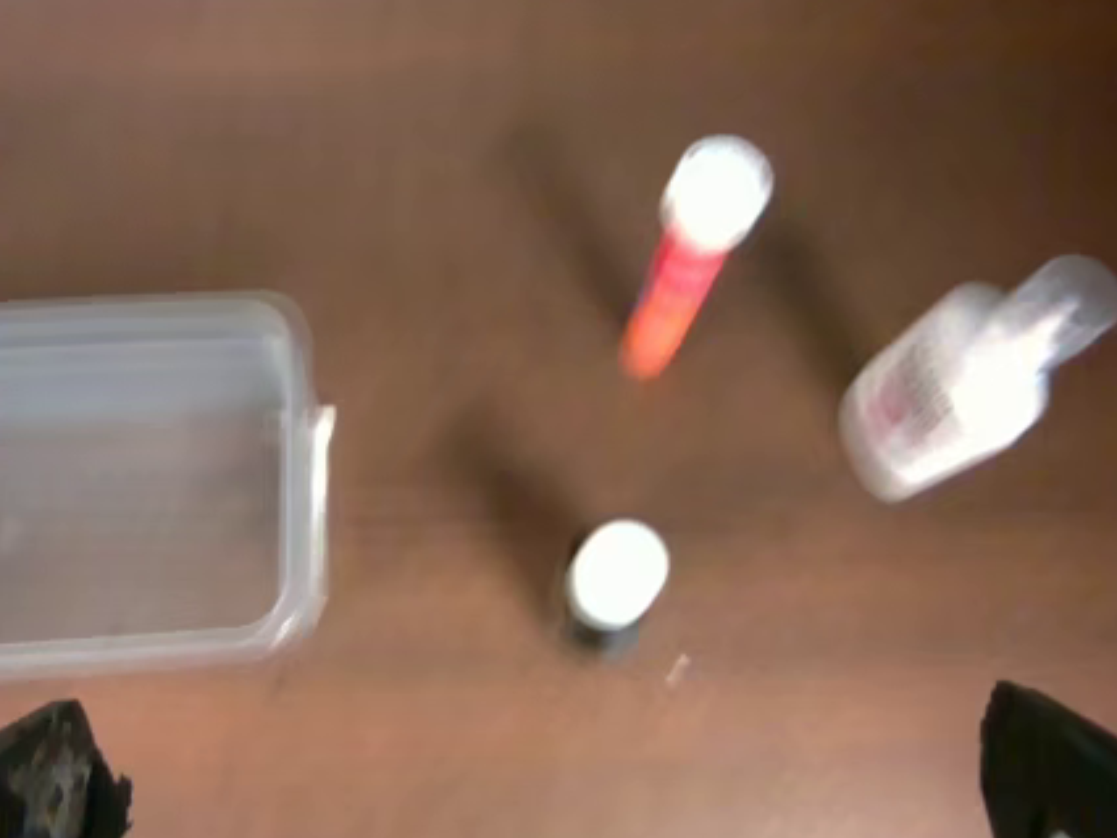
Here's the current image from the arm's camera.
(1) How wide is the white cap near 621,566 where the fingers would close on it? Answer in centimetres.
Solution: 4.1 centimetres
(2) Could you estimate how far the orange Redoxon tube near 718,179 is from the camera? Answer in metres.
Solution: 0.312 metres
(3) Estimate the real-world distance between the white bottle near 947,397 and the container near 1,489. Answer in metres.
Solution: 0.424 metres
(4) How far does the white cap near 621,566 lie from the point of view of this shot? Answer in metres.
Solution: 0.298 metres
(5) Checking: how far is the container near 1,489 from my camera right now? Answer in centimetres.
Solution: 40.6 centimetres
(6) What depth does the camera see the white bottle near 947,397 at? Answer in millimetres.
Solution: 334 millimetres
